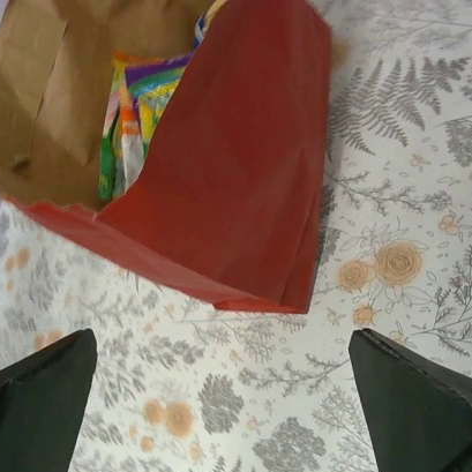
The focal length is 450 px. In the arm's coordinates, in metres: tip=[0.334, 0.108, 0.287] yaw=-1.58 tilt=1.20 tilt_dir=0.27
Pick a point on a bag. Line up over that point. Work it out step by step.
Bag: pixel (215, 224)
Where the gripper would land: (425, 368)
Gap right in the image ≈ -0.080 m
Gap up in the image ≈ 0.088 m
Image right, in the arm's axes = (cos(yaw), sin(yaw)) = (cos(-1.58), sin(-1.58)) = (-0.009, -1.000)
Image up, in the arm's axes = (-sin(yaw), cos(yaw)) = (1.000, -0.009)
Move = gap right · image right + gap up · image up = -0.080 · (-0.009, -1.000) + 0.088 · (1.000, -0.009) = (0.089, 0.079) m
New position = tip + move = (0.334, 0.108) + (0.089, 0.079) = (0.423, 0.187) m
Length of the move = √(0.089² + 0.079²) = 0.119 m
Lined up already (within 0.02 m)? 0.119 ≥ 0.02, so no
